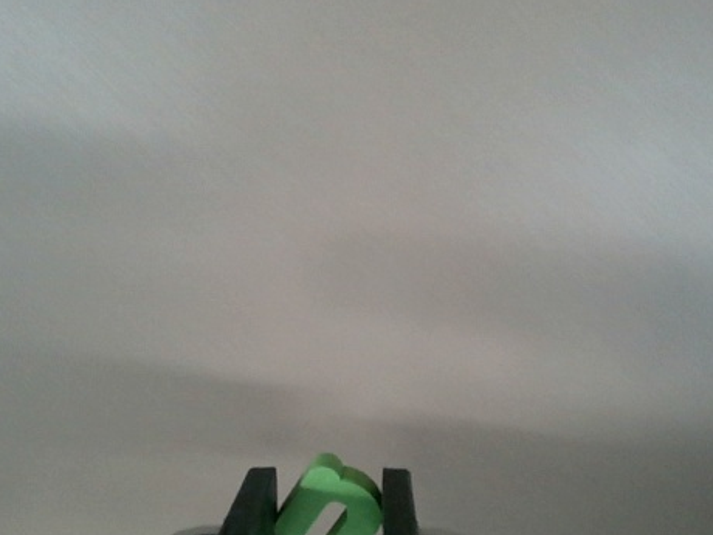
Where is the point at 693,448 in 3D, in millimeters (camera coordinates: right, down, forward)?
(129, 69, 223)

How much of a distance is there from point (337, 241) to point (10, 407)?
0.444ft

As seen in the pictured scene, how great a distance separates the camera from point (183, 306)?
0.698ft

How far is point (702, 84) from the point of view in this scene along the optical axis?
0.202 m

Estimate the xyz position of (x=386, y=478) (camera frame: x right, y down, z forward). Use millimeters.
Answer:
(8, 54, 152)

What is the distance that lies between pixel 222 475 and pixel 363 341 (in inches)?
2.94

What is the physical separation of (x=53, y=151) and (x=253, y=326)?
89mm

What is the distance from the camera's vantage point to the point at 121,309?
0.699ft

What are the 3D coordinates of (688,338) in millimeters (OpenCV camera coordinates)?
(122, 26, 216)

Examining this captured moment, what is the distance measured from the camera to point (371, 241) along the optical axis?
21.0cm

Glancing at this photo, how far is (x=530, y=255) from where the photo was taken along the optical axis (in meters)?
0.211

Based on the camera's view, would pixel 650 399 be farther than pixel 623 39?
Yes

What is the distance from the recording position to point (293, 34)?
199 millimetres

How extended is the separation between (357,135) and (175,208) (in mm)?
67

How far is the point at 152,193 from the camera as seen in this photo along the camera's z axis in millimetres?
206

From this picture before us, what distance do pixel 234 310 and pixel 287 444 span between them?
5.4 cm

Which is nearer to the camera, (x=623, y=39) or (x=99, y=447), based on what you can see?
(x=623, y=39)

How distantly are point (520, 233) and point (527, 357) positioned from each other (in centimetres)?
4.5

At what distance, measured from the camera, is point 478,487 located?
225mm

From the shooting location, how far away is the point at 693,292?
0.213 m
